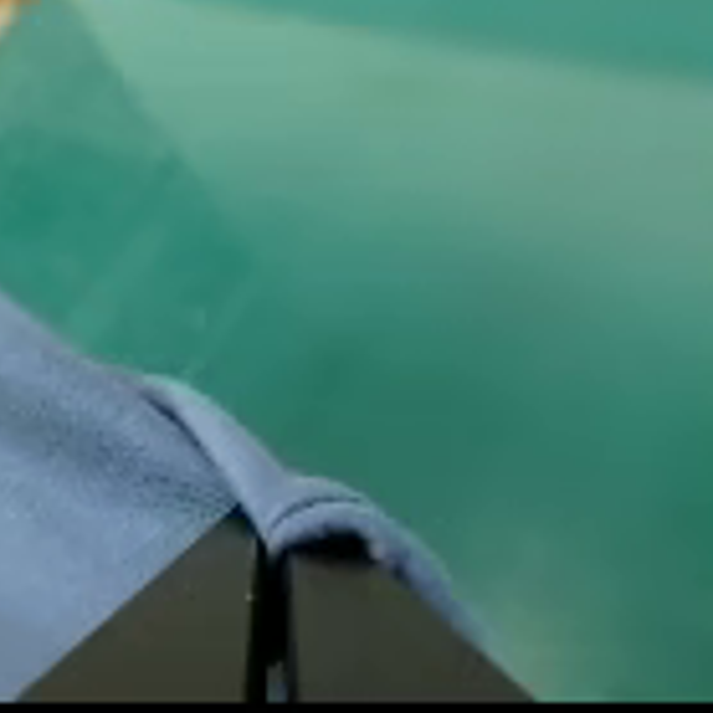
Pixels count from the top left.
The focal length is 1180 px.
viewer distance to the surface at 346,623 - 126 mm
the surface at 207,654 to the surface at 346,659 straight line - 14 mm
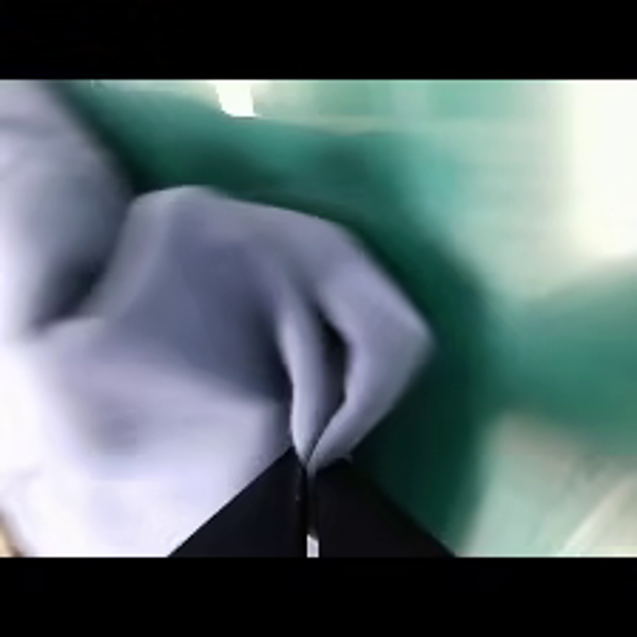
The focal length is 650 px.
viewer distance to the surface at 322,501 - 131 mm
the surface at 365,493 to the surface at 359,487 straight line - 4 mm
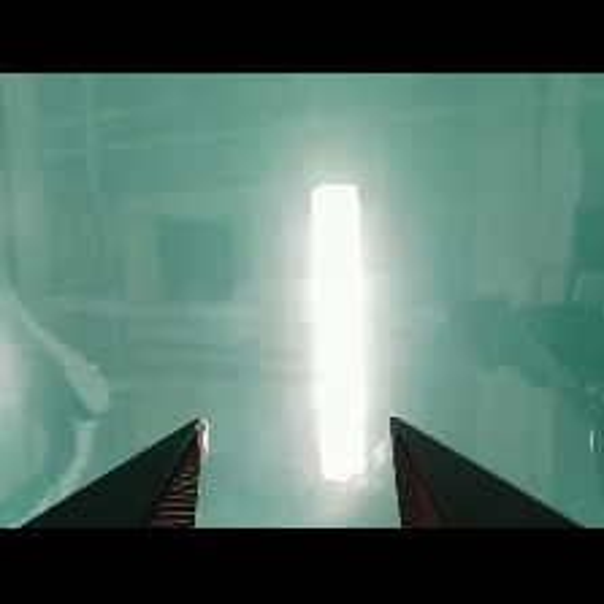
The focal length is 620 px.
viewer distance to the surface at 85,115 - 344 mm
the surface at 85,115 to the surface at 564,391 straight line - 283 mm
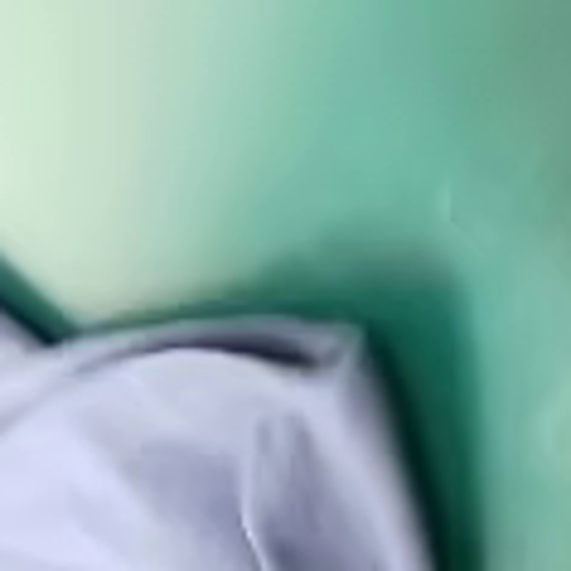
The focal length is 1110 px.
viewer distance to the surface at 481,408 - 210 mm
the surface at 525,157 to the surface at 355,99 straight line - 34 mm
